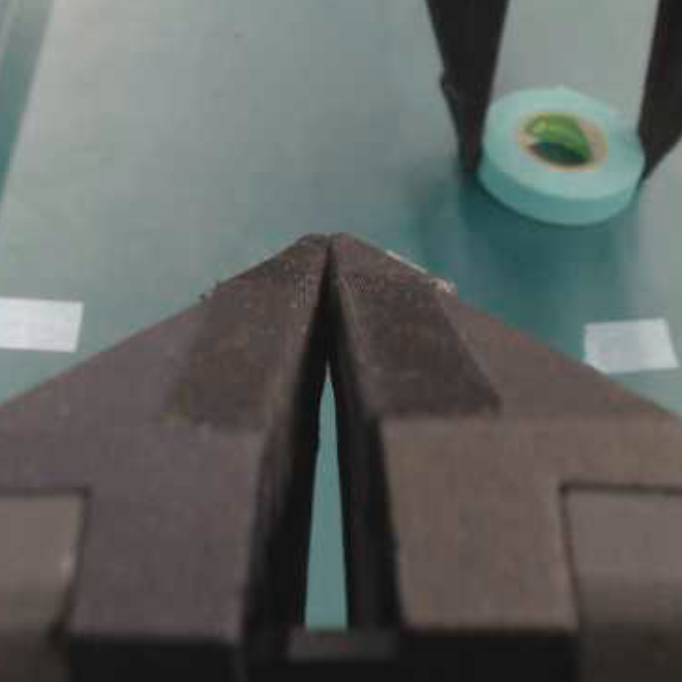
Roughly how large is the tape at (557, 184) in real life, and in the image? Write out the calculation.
Physical size ≈ 5.0 cm
Edges: (485, 132), (638, 183)
Size in the image = sqrt((638 - 485)^2 + (183 - 132)^2) = 161 px
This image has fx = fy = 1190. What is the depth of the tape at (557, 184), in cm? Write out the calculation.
Depth = focal length * physical size / size in the image = 1190 * 5.0 / 161 = 37.0 cm
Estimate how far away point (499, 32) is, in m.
0.335
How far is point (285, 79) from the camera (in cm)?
41.3
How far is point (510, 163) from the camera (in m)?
0.371
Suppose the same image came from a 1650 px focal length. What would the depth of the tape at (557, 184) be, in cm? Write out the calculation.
Depth = focal length * physical size / size in the image = 1650 * 5.0 / 161 = 51.2 cm
